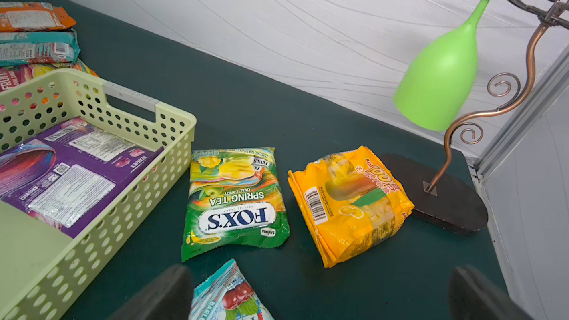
Distance from the claw tips to the pale green basket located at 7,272 is estimated at 14.1 inches.
The separation between the fingertips and the yellow bag located at 356,207 measures 11.8 inches.
The fingertips would come level with the purple candy bag located at 60,176 after a forward move of 8.0 inches.
To line the gripper up with the purple candy bag located at 60,176, it needs to move 12.3 inches to the left.
